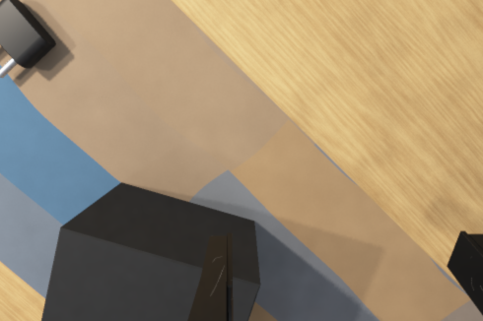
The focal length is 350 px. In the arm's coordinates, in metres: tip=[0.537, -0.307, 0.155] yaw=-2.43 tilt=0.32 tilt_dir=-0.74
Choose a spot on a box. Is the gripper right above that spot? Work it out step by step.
Box: pixel (133, 293)
Going straight down, the gripper lands at: (292, 171)
Error right in the image ≈ -0.084 m
Error up in the image ≈ -0.039 m
Image right, in the arm's axes = (cos(yaw), sin(yaw)) = (cos(-2.43), sin(-2.43)) = (-0.757, -0.653)
Image up, in the arm's axes = (-sin(yaw), cos(yaw)) = (0.653, -0.757)
Move = error right · image right + error up · image up = -0.084 · (-0.757, -0.653) + (-0.039) · (0.653, -0.757) = (0.038, 0.084) m
Target = tip + move = (0.537, -0.307) + (0.038, 0.084) = (0.575, -0.223) m
Length of the move = √(0.038² + 0.084²) = 0.092 m
Lined up (within 0.02 m)? 0.092 ≥ 0.02, so no
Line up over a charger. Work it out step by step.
Charger: pixel (16, 34)
Going straight down, the gripper lands at: (292, 171)
Error right in the image ≈ -0.167 m
Error up in the image ≈ 0.086 m
Image right, in the arm's axes = (cos(yaw), sin(yaw)) = (cos(-2.43), sin(-2.43)) = (-0.757, -0.653)
Image up, in the arm's axes = (-sin(yaw), cos(yaw)) = (0.653, -0.757)
Move = error right · image right + error up · image up = -0.167 · (-0.757, -0.653) + 0.086 · (0.653, -0.757) = (0.183, 0.044) m
Target = tip + move = (0.537, -0.307) + (0.183, 0.044) = (0.720, -0.263) m
Length of the move = √(0.183² + 0.044²) = 0.188 m
Lined up before the move (within 0.02 m)? 0.188 ≥ 0.02, so no
